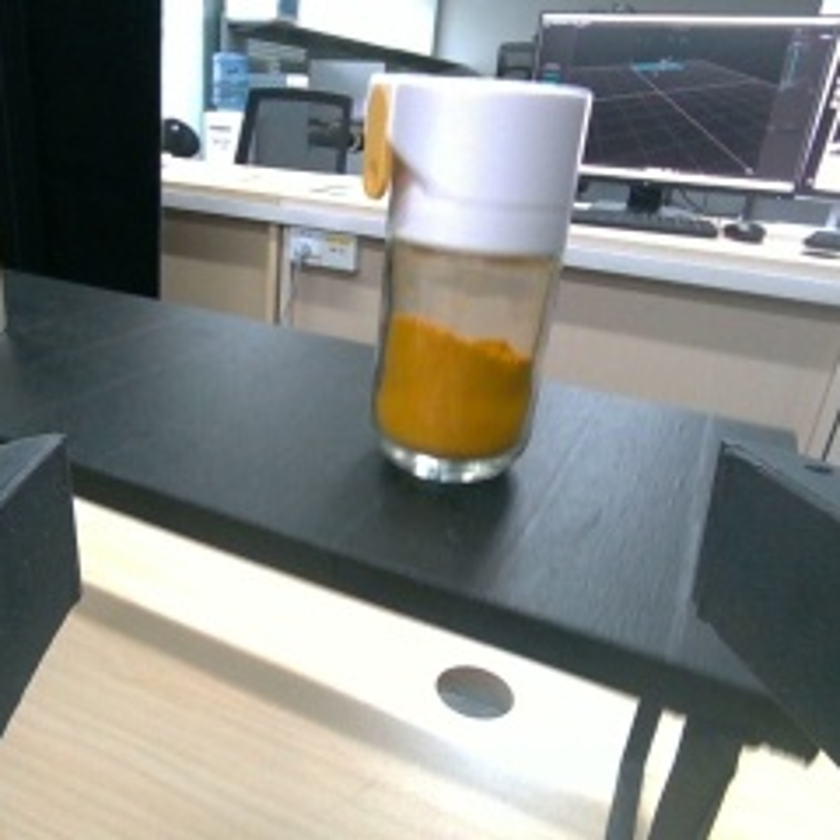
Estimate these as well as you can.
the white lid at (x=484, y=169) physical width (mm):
64
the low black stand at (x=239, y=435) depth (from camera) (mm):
315
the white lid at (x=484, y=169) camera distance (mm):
249
